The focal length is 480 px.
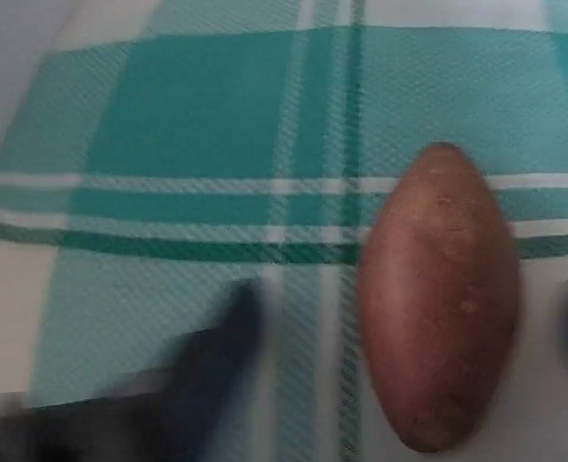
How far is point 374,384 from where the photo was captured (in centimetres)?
10.2

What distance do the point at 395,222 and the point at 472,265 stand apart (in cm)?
2.0

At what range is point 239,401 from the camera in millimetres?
123

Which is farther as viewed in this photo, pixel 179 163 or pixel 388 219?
pixel 179 163

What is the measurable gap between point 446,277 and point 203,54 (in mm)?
141

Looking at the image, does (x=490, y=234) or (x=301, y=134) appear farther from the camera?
(x=301, y=134)

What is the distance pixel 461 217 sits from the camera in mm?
98

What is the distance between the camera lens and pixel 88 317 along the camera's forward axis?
0.466ft

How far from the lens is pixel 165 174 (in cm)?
16.2

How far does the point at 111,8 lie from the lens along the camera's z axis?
0.720ft

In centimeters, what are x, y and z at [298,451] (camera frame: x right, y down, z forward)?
(0.1, 5.6, 11.4)

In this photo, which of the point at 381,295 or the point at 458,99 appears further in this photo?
the point at 458,99

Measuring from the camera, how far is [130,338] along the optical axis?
0.448 feet

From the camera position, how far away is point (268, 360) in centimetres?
12.7

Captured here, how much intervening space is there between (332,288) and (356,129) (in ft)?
0.181

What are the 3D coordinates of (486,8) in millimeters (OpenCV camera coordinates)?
(82, -93, 172)

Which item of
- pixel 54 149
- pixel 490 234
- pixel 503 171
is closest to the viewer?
pixel 490 234

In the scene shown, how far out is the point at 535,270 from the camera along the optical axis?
12.0 cm

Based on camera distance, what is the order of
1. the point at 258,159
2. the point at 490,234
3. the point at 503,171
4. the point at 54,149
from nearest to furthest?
the point at 490,234 → the point at 503,171 → the point at 258,159 → the point at 54,149

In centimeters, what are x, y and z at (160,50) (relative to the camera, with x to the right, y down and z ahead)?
(-5.7, -7.5, 19.4)

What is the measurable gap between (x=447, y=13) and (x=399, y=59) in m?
0.035

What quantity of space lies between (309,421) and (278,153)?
0.084 metres

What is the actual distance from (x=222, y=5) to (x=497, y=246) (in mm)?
167
